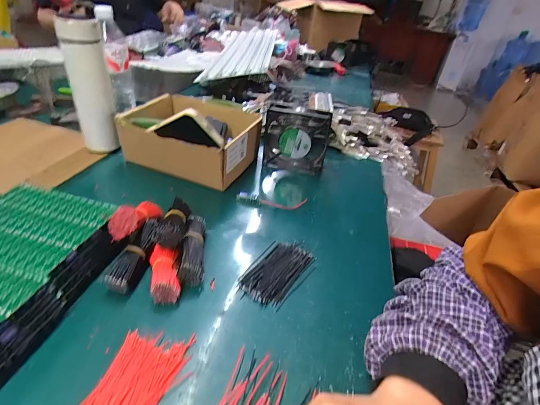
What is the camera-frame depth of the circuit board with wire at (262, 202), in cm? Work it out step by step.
Edge pixels: (236, 198), (303, 204)
Real size parallel to the image plane ≈ 11.3 cm
Size in the image = √((303 − 236)² + (204 − 198)²) = 67 px
Focal length ≈ 320 px
Depth = focal length × real size ÷ size in the image = 320 × 11.3 ÷ 67 = 54.0 cm
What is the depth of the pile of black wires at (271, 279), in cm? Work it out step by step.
Edge pixels: (301, 246), (252, 300)
Real size parallel to the image plane ≈ 9.4 cm
Size in the image = √((301 − 252)² + (300 − 246)²) = 73 px
Depth = focal length × real size ÷ size in the image = 320 × 9.4 ÷ 73 = 41.2 cm
